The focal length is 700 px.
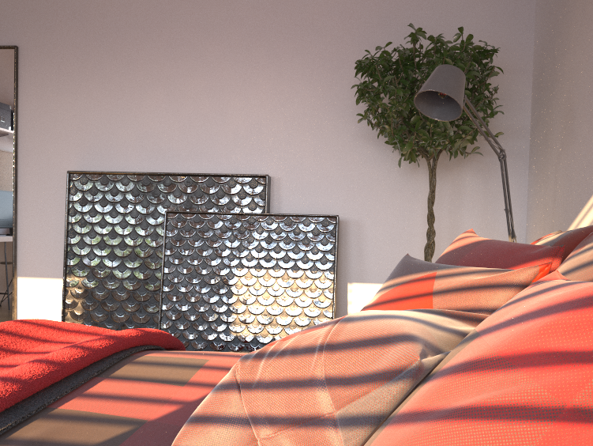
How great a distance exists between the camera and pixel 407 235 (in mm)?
4108

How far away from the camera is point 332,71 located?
4.16 meters

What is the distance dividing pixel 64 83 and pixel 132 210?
92 centimetres

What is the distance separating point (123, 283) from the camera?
4.22 m

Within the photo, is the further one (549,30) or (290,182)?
(290,182)

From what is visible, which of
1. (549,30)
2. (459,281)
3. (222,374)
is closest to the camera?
(459,281)

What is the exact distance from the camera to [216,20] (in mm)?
4249

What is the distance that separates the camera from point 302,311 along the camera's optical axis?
3960 mm

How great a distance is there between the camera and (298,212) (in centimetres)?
419

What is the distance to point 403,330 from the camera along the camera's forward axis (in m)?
1.15

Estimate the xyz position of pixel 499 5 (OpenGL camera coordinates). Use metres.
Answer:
(1.16, 1.23, -4.03)

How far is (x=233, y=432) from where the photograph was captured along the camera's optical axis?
1299 mm

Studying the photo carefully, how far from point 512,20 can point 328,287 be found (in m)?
1.85

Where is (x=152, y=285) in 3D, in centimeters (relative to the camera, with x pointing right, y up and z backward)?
(-86, -38, -419)

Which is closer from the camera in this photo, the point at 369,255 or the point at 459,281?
the point at 459,281

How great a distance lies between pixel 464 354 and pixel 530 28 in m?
3.45

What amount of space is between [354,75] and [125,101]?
1415mm

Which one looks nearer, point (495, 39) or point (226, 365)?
point (226, 365)

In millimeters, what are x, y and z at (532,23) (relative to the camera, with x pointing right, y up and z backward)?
(1338, 1128, -4005)

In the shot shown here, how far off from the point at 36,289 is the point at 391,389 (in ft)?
12.5

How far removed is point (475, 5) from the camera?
13.3 ft

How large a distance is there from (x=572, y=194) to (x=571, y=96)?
451mm

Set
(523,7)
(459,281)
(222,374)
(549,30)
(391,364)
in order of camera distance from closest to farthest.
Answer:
(391,364)
(459,281)
(222,374)
(549,30)
(523,7)
